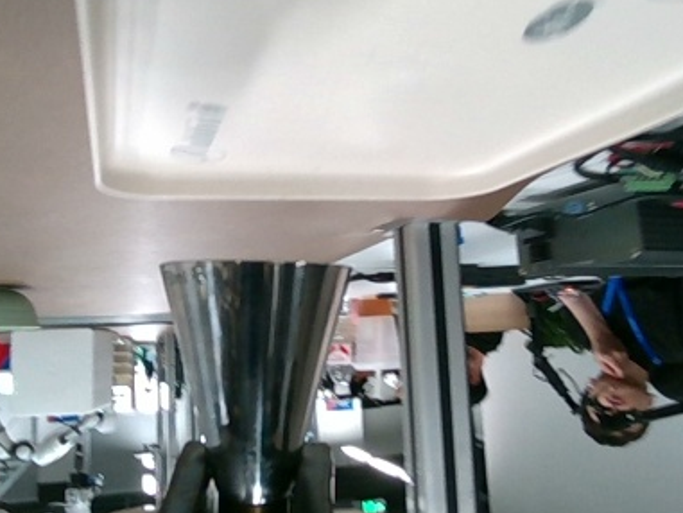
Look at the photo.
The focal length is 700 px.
From the camera's point of view, is the point at (293, 266) more than 2.9 inches away? (Y/N)

Y

Which object has the greater depth, the point at (117, 158) or the point at (520, 264)? Answer in a sentence.

Between the point at (117, 158) and the point at (520, 264), the greater distance from the camera belongs to the point at (520, 264).

Determine whether the point at (633, 18) is positioned at a distance of less than 5 inches from the camera. (Y/N)

N

farther from camera: the point at (398, 176) than the point at (436, 460)? (Y/N)

N

